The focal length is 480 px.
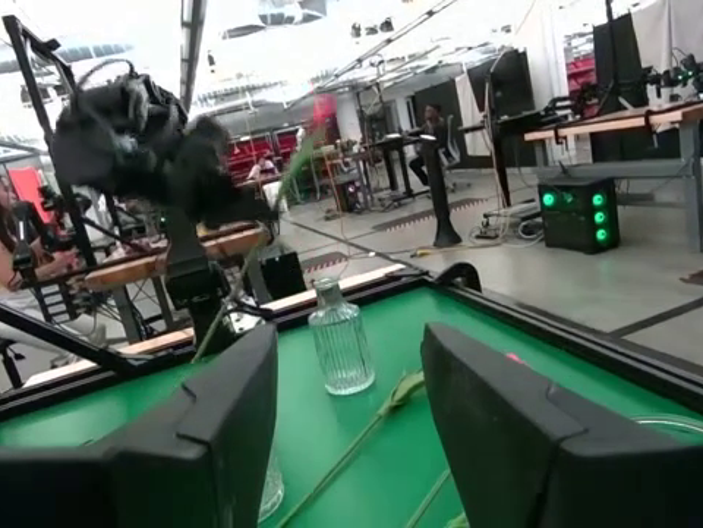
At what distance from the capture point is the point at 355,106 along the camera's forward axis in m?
5.766

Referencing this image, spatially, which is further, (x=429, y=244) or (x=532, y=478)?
(x=429, y=244)

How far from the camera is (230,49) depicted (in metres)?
5.242

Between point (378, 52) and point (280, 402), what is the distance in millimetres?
5758

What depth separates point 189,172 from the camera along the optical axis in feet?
1.541

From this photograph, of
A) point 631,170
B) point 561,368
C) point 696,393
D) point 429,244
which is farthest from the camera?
point 429,244

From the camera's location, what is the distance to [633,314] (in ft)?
7.868

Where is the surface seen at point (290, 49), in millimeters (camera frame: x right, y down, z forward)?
(-710, -2471, 5426)

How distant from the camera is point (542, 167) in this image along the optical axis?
388.9 cm

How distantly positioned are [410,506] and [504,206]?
4.395m

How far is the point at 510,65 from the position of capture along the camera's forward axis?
4.023 m

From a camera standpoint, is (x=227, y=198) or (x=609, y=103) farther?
(x=609, y=103)

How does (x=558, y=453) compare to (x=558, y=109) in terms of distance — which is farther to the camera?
(x=558, y=109)

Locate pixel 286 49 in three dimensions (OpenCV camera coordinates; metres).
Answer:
(-0.759, -2.465, 5.410)

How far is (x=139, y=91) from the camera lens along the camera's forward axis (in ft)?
1.625

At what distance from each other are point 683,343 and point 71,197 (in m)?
2.624

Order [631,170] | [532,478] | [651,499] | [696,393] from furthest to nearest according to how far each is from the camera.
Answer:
1. [631,170]
2. [696,393]
3. [532,478]
4. [651,499]

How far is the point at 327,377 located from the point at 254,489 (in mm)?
467

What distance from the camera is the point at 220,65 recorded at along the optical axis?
5.250 meters

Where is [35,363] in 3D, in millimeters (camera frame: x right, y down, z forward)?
(-1797, 563, 2558)

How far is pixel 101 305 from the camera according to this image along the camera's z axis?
2.070m

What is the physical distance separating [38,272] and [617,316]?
2.694m

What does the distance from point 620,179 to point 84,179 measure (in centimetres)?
359.2
